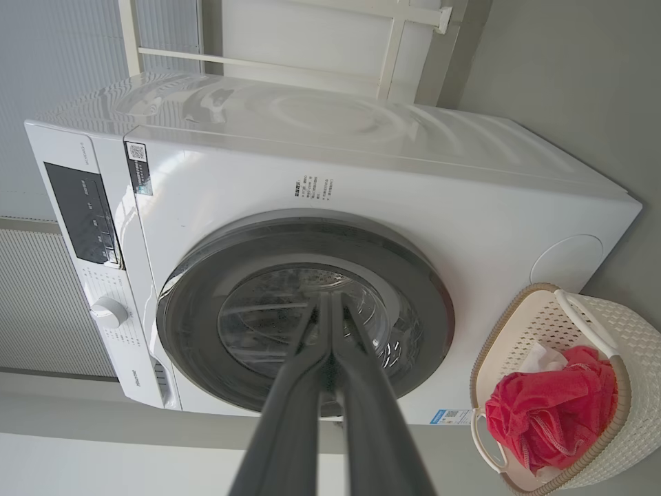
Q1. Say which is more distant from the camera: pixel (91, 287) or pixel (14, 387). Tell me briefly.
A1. Between pixel (91, 287) and pixel (14, 387), the more distant from the lens is pixel (14, 387).

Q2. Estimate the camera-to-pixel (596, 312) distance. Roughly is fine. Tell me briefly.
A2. In this image, the depth of pixel (596, 312) is roughly 41 cm.

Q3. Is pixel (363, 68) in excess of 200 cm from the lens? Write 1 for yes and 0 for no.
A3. 0

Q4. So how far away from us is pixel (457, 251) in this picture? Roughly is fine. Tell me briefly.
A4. The camera sees pixel (457, 251) at a depth of 51 cm.

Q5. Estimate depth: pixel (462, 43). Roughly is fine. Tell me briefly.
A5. In this image, the depth of pixel (462, 43) is roughly 108 cm.

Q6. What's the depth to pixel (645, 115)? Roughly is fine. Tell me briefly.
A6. The z-distance from the camera to pixel (645, 115) is 52 cm.

